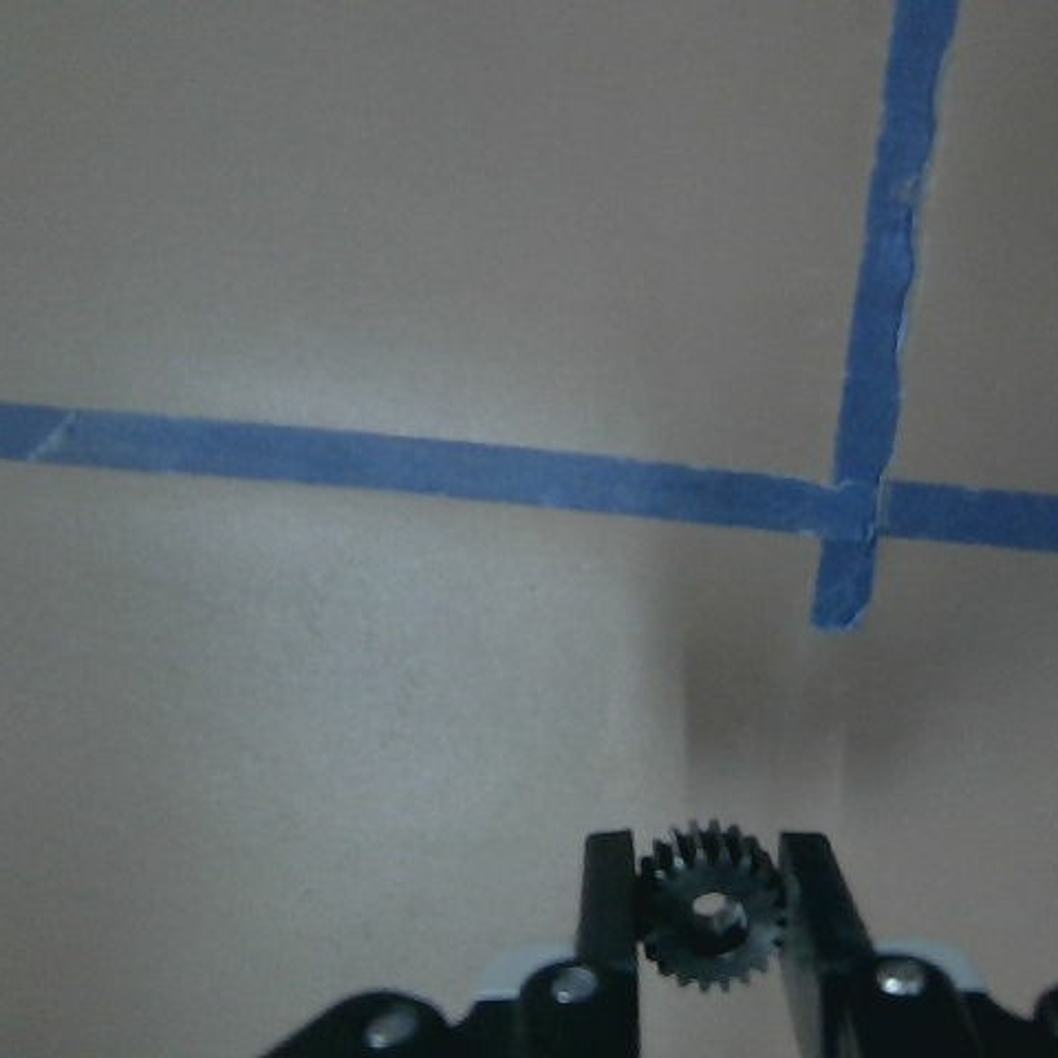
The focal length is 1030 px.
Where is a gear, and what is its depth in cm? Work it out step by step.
Pixel: (710, 887)
Edge pixels: (709, 825), (715, 981)
Apparent size = sqrt((715 - 709)^2 + (981 - 825)^2) = 156 px
True size: about 2.2 cm
Distance = focal length * true size / apparent size = 1030 * 2.2 / 156 = 14.5 cm
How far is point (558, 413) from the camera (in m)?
0.176
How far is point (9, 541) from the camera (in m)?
0.185
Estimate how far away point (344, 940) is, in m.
0.199
